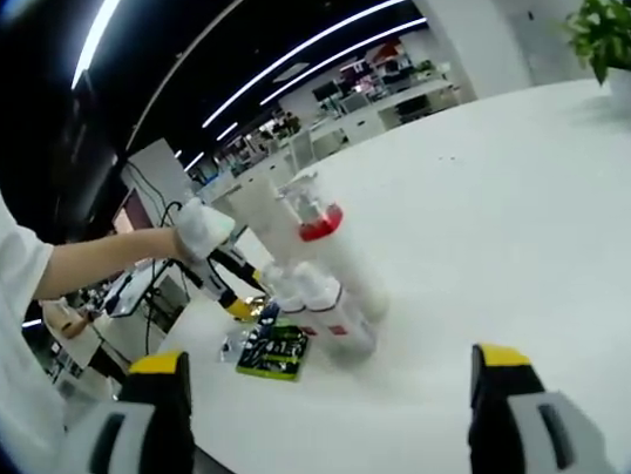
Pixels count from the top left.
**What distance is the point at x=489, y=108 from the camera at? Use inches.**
About 24 inches

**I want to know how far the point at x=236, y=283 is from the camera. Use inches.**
About 21 inches

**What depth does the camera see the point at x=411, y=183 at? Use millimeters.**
About 469 millimeters

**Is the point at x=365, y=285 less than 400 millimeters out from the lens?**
Yes

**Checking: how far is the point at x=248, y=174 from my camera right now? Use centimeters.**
About 329 centimeters

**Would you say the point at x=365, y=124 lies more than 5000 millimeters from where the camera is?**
No

